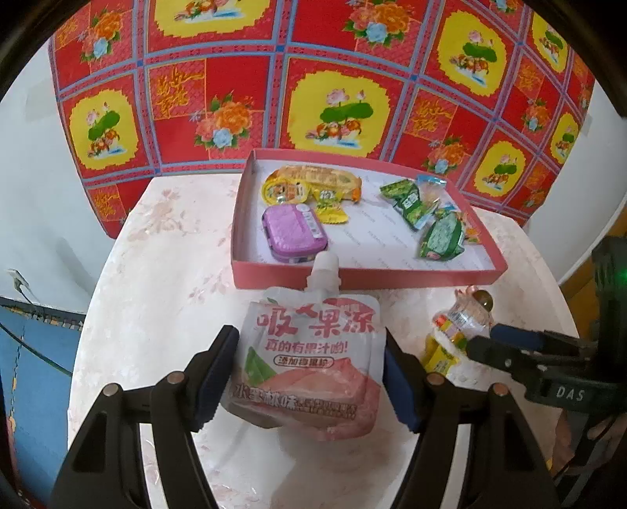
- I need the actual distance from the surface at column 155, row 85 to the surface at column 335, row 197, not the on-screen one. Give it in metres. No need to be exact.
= 0.23
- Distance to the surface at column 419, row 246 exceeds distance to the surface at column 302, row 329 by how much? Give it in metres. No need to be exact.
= 0.13
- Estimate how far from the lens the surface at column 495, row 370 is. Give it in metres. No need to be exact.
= 0.15
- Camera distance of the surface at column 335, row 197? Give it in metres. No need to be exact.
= 0.23
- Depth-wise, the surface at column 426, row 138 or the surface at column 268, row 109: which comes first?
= surface at column 268, row 109
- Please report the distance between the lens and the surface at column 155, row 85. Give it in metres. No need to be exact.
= 0.16
